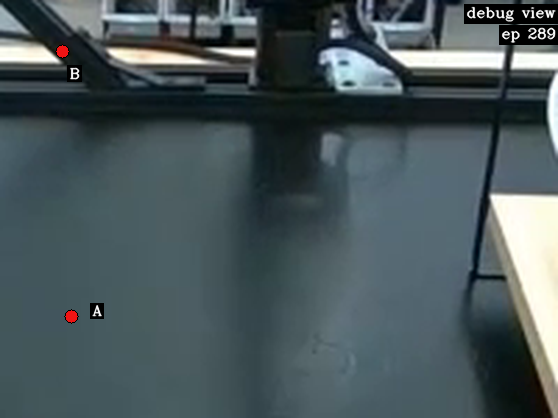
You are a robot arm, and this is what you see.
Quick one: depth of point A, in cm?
43.6 centimeters
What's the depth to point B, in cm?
66.7 centimeters
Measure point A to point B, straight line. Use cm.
29.1 centimeters
